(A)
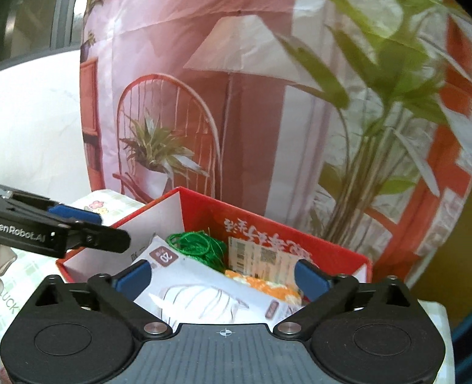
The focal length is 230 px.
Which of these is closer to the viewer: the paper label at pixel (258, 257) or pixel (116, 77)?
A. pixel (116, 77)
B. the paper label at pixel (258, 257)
B
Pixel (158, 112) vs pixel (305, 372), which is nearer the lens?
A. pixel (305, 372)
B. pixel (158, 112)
A
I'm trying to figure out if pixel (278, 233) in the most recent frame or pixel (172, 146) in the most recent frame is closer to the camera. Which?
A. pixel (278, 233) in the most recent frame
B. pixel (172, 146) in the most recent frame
A
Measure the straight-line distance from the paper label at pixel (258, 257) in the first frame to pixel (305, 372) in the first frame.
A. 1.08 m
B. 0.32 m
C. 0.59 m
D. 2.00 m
B
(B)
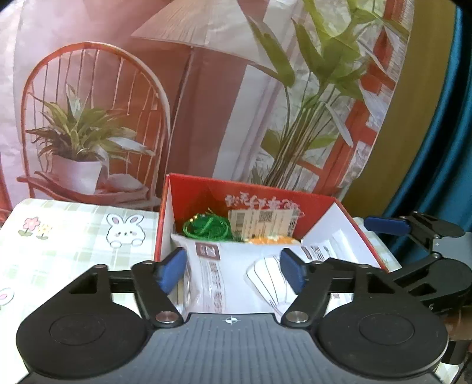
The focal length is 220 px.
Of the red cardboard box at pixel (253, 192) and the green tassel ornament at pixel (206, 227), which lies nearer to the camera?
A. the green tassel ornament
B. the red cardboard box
A
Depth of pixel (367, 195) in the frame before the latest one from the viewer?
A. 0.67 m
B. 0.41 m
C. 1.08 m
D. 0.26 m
B
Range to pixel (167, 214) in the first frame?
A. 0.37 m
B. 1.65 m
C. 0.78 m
A
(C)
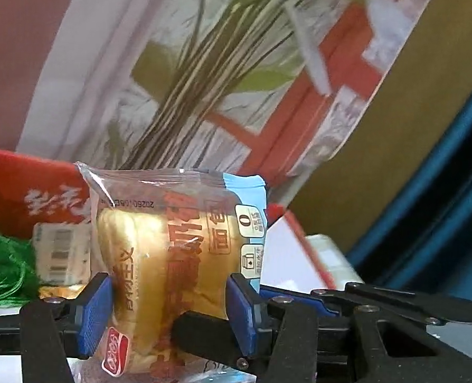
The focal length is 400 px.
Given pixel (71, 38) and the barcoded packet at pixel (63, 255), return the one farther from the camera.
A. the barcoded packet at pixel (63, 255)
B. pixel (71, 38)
B
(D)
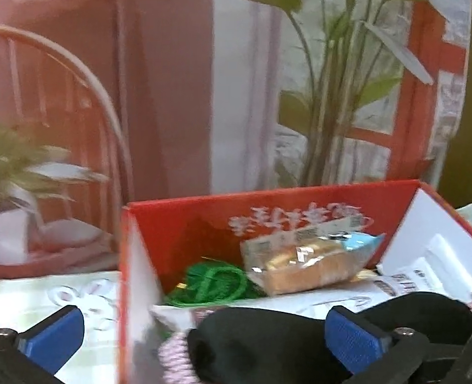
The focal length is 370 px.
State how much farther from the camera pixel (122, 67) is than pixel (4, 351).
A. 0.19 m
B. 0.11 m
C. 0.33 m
C
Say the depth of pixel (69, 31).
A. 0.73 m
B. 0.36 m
B
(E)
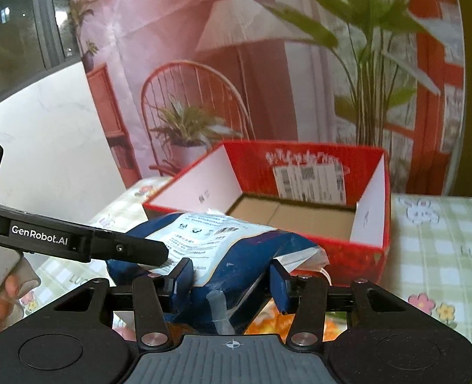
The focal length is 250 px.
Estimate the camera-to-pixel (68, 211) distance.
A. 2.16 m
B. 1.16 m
B
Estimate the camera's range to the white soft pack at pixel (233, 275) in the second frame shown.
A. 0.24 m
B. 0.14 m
A
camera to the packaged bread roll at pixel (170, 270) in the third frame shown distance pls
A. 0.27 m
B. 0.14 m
B
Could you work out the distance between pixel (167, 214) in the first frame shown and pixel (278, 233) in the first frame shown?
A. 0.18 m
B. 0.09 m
A
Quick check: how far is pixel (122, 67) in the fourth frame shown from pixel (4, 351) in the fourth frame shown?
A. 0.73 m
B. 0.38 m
B
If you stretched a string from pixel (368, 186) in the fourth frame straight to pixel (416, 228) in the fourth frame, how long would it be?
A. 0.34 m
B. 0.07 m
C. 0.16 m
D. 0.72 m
B
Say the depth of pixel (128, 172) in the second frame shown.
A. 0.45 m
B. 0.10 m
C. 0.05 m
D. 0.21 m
A
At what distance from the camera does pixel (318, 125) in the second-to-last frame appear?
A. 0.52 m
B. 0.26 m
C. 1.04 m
A
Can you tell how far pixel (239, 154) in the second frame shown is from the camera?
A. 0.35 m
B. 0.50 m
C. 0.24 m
B
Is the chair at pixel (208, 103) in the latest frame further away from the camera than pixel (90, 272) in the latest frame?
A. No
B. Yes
B
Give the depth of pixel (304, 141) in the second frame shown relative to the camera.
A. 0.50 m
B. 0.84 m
A
